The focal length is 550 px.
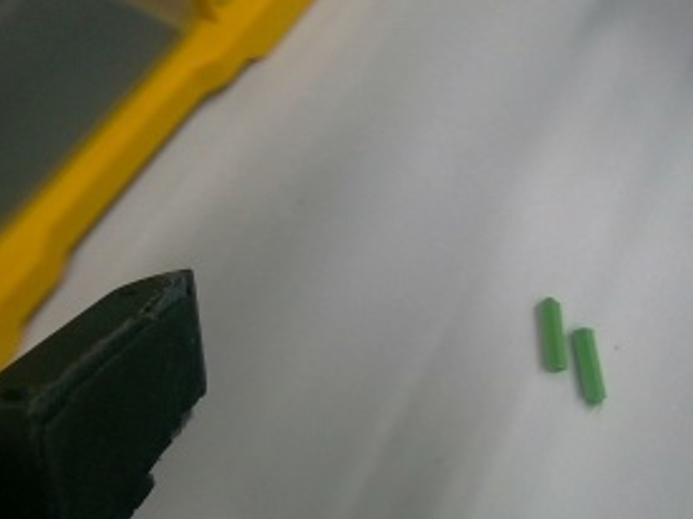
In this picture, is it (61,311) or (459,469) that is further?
(61,311)

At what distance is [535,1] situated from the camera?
251mm

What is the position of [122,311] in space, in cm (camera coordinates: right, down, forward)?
(-3.1, 0.7, 8.0)

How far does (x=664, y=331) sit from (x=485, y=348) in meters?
0.07

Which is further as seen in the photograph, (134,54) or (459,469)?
(134,54)

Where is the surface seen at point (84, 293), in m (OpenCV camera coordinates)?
(-0.089, 0.012, 0.199)

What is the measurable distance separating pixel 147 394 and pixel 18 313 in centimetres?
13.0

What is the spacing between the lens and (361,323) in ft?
0.62

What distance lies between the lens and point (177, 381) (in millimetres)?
84

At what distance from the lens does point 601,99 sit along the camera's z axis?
22.5cm

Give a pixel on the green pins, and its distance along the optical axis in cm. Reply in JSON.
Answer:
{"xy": [553, 341], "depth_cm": 17.9}

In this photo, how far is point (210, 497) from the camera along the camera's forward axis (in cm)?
16.9

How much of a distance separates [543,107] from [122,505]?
21.3cm

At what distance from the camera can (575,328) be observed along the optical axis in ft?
0.60

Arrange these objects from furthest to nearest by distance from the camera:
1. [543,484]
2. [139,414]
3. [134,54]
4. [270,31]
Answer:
1. [270,31]
2. [134,54]
3. [543,484]
4. [139,414]

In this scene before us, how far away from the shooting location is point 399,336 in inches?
7.32

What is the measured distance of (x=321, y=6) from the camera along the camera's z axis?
10.05 inches

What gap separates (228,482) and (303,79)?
160mm
